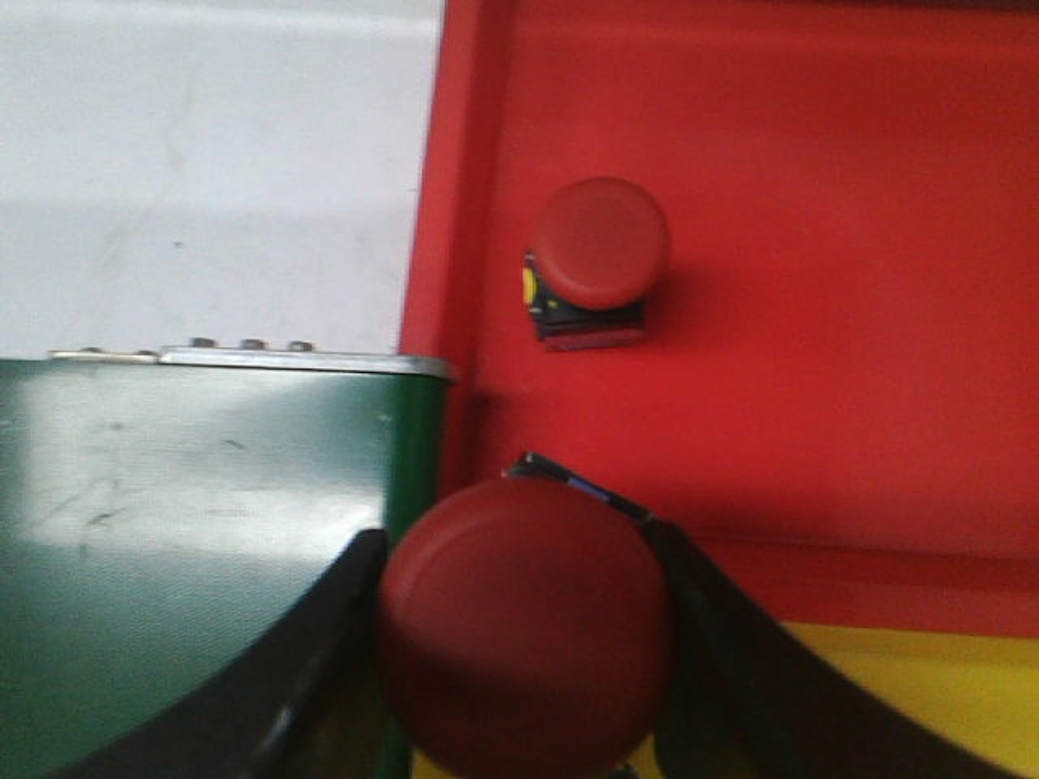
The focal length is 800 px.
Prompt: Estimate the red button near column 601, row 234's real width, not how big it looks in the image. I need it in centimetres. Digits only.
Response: 3.8

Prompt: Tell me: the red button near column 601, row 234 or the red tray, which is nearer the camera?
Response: red button

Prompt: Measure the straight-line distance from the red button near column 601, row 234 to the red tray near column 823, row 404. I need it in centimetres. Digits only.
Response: 11.8

